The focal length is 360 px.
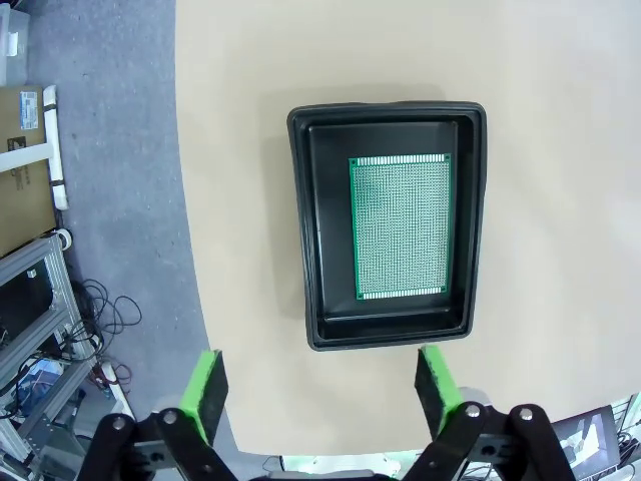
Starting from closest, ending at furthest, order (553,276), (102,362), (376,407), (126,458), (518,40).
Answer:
(126,458) < (518,40) < (553,276) < (376,407) < (102,362)

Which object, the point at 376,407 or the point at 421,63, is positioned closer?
the point at 421,63

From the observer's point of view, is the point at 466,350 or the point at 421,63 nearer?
the point at 421,63

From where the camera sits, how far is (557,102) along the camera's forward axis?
24.2 cm

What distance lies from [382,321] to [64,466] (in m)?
2.731

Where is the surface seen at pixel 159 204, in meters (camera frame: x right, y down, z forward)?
(-0.564, -0.140, 1.171)

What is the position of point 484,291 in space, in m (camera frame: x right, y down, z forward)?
(0.150, 0.042, 0.303)

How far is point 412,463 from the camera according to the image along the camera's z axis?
57.6 cm

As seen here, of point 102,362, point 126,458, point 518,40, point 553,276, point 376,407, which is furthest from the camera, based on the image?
point 102,362

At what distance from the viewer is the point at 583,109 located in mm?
241

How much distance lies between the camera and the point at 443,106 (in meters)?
0.221

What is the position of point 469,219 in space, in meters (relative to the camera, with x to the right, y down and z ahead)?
(0.113, -0.019, 0.256)

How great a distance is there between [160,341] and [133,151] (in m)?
0.780

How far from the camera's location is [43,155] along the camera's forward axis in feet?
3.336

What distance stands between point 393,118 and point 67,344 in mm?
1525

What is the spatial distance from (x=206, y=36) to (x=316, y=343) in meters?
0.259

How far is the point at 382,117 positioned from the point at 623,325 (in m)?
0.391

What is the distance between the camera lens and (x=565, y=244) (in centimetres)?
28.6

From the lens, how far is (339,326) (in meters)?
0.301

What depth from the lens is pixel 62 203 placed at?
1138mm

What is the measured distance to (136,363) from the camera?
4.686 ft

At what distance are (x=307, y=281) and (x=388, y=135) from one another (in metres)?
0.123

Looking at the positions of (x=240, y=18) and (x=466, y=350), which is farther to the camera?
(x=466, y=350)
